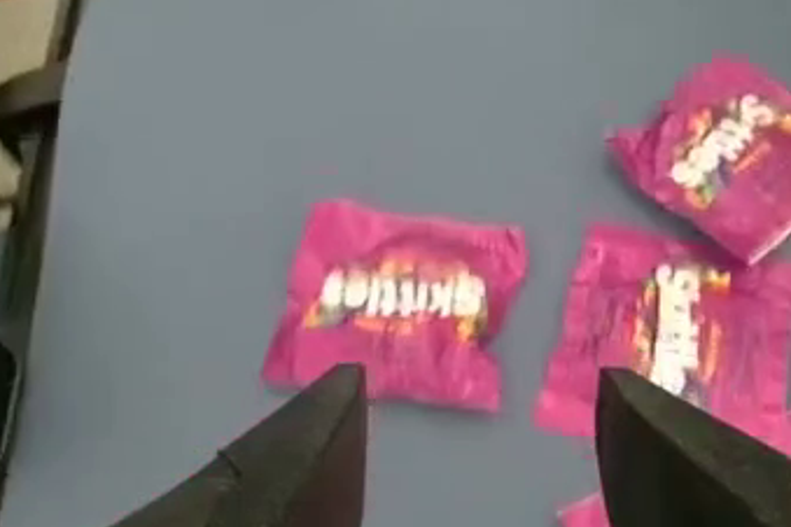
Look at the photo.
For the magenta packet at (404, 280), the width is 7.5 centimetres.
